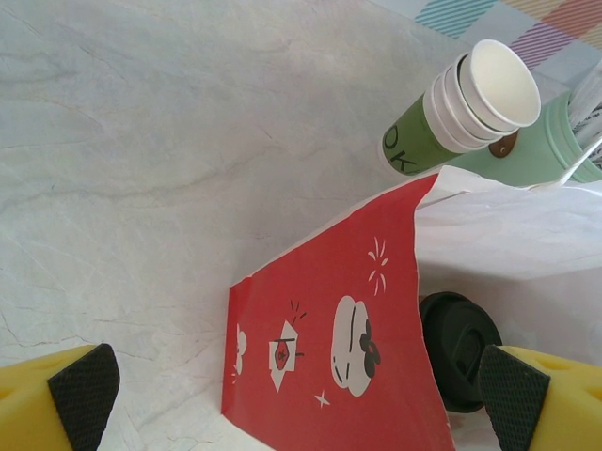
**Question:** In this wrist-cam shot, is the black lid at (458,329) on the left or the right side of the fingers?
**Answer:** right

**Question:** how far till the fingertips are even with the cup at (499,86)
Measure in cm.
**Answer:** 29.5 cm

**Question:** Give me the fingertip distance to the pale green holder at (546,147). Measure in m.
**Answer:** 0.399 m

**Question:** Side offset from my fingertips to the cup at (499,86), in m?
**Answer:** right: 0.189 m

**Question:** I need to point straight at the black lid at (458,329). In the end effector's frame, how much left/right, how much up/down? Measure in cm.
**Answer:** right: 11.9 cm; down: 11.4 cm

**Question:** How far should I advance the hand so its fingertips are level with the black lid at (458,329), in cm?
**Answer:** 14.1 cm

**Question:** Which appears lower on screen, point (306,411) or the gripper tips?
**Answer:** point (306,411)

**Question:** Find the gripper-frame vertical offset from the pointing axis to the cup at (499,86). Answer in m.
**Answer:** up: 0.040 m

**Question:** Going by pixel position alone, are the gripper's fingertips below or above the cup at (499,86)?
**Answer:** below

